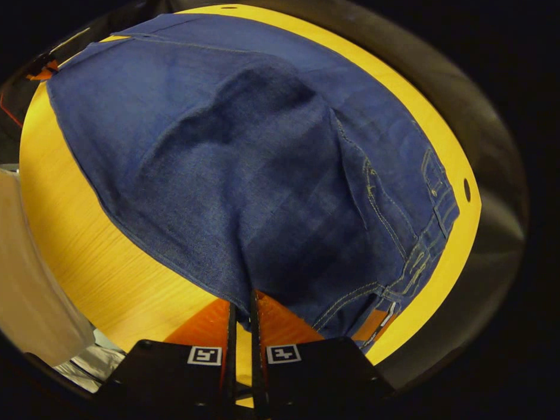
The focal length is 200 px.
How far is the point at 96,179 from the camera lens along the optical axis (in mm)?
104

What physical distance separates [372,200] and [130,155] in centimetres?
21.9

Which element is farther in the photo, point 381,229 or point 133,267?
point 381,229

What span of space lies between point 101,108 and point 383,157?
30.2 centimetres

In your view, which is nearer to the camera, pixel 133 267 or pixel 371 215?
pixel 133 267

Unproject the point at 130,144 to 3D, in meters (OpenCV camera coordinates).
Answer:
(-0.121, -0.066, 0.116)

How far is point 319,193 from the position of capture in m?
0.16

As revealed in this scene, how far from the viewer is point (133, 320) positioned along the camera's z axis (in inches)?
4.53

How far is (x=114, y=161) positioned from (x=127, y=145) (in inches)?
0.78

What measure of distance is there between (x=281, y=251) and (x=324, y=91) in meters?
0.19

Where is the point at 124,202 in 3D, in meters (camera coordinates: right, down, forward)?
(-0.120, -0.008, 0.114)

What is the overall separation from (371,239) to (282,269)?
9.2cm

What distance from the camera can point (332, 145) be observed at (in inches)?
6.30

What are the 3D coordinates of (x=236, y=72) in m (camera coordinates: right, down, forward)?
(-0.031, -0.147, 0.132)

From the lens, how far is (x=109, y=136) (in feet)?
0.35

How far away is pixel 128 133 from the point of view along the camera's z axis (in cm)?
11.4

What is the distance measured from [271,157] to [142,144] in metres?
0.11

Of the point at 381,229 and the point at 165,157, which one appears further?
the point at 381,229

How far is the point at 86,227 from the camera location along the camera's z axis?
0.11m

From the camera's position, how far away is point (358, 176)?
165mm

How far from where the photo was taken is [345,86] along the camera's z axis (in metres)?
0.17
